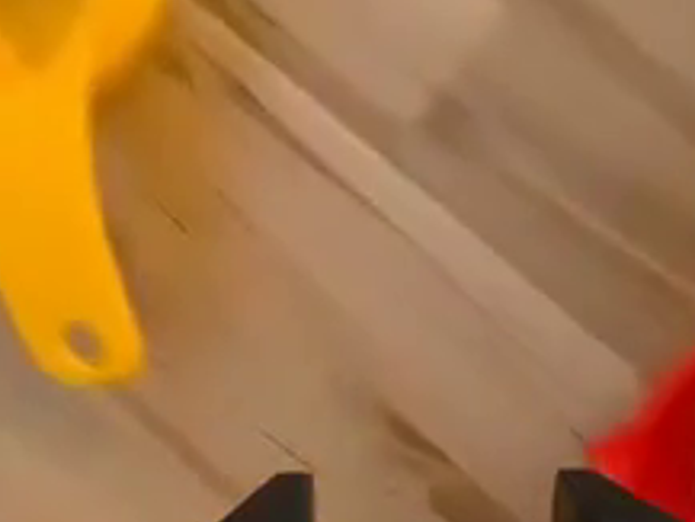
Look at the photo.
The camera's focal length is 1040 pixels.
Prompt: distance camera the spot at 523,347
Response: I'd say 23.4 cm.

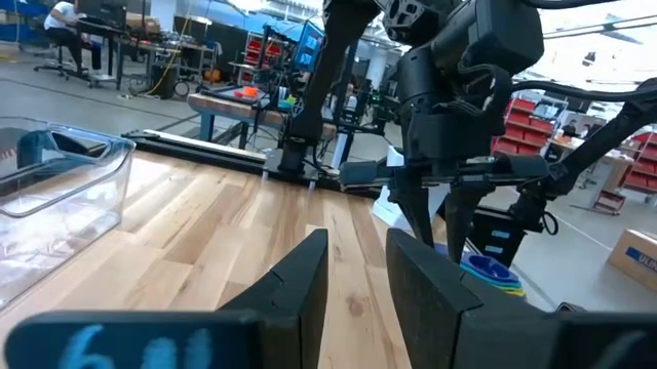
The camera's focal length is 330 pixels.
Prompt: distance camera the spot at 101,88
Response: I'd say 462.5 cm.

